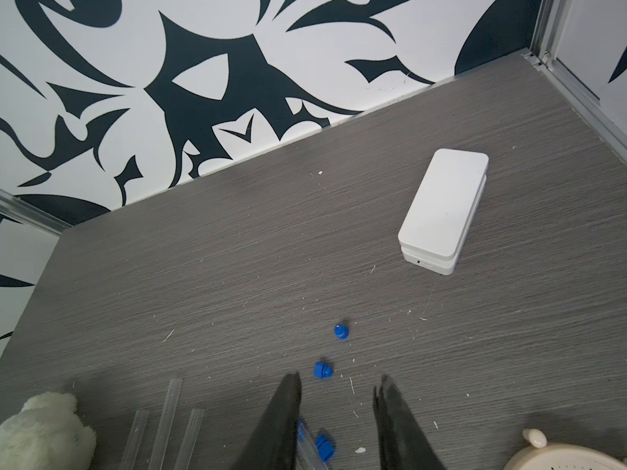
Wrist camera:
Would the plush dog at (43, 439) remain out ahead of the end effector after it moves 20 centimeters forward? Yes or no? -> no
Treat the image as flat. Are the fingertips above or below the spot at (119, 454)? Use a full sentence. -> In the image, the fingertips are above the spot at (119, 454).
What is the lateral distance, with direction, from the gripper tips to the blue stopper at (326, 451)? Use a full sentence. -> Relative to the jaws, the side-to-side position of the blue stopper at (326, 451) is 2.2 centimeters left.
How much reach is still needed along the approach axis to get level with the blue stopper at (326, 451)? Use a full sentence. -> In the gripper's forward direction, the gap from the tips to the blue stopper at (326, 451) measures 9.1 centimeters.
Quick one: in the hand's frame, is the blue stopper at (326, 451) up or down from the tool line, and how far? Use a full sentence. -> In the eye-in-hand camera, the up/down gap between the gripper's aim and the blue stopper at (326, 451) is 22.2 centimeters down.
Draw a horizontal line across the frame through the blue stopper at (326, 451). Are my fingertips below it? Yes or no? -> No.
